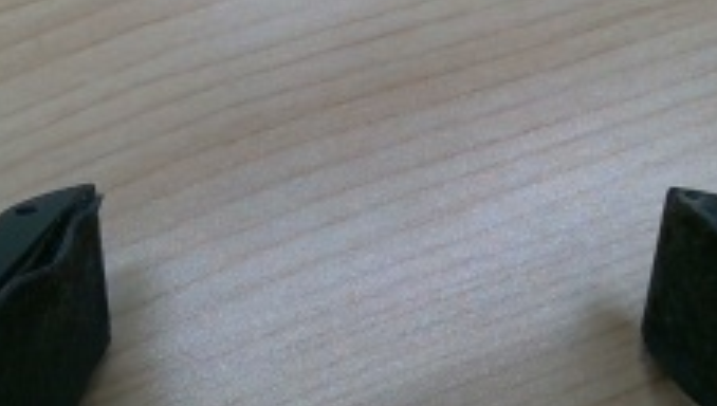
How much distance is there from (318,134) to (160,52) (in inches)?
1.36

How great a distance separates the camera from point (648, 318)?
0.105 meters

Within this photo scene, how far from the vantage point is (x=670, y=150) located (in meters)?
0.122

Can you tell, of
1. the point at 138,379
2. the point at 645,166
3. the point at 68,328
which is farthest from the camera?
the point at 645,166

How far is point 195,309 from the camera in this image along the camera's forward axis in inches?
4.13

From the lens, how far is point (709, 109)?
12.7 centimetres

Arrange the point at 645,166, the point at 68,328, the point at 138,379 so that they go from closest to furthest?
the point at 68,328 < the point at 138,379 < the point at 645,166

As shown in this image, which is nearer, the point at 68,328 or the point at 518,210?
the point at 68,328

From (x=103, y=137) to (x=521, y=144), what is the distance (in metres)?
0.073

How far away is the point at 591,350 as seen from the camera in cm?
10.6

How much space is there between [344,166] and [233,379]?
0.131 ft

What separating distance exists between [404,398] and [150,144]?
6.0 centimetres

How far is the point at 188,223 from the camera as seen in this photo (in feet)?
0.364

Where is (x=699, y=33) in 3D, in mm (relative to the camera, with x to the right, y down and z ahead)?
(64, -32, 134)

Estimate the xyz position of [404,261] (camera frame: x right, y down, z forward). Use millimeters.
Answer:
(7, 9, 111)

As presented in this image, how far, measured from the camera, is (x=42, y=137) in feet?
0.382

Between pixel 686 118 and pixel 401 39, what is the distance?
0.172 feet

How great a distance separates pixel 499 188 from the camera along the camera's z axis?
4.62 inches

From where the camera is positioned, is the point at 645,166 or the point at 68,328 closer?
the point at 68,328

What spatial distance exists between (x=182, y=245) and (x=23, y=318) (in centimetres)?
4.3

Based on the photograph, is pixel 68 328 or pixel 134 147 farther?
pixel 134 147

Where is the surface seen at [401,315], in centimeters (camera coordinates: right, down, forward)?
(0.6, 1.7, 10.7)

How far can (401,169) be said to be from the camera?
118 mm
